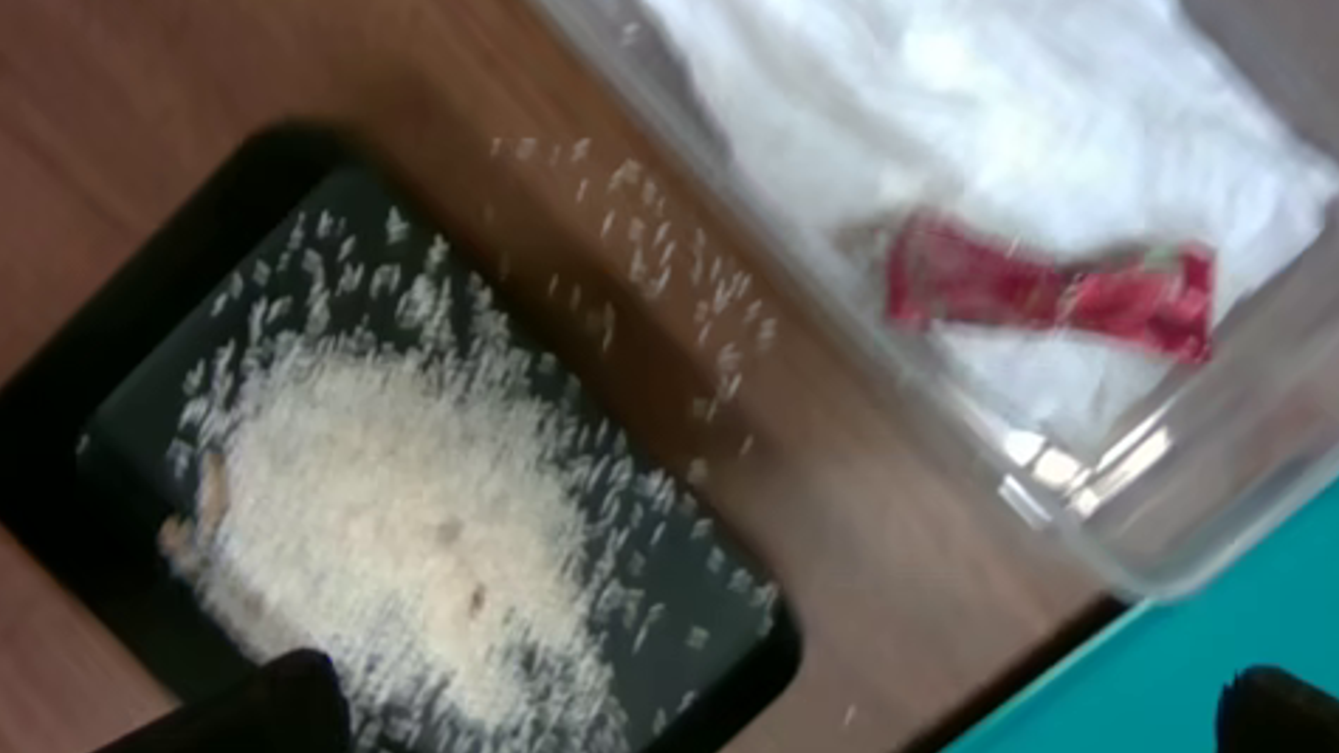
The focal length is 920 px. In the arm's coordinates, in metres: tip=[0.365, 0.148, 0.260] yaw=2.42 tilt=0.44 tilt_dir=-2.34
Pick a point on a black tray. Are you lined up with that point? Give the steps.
Black tray: at (80, 475)
Where the gripper would land: (768, 450)
Gap right in the picture ~ -0.275 m
Gap up in the picture ~ -0.013 m
Picture right, in the arm's axes = (cos(yaw), sin(yaw)) = (cos(2.42), sin(2.42)) = (-0.751, 0.661)
Picture up, in the arm's axes = (-sin(yaw), cos(yaw)) = (-0.661, -0.751)
Move = gap right * picture right + gap up * picture up = -0.275 * (-0.751, 0.661) + (-0.013) * (-0.661, -0.751) = (0.215, -0.172) m
Target = tip + move = (0.365, 0.148) + (0.215, -0.172) = (0.580, -0.024) m
Distance to move = sqrt(0.215**2 + (-0.172)**2) = 0.275 m
Lined up (within 0.02 m)? 0.275 >= 0.02, so no
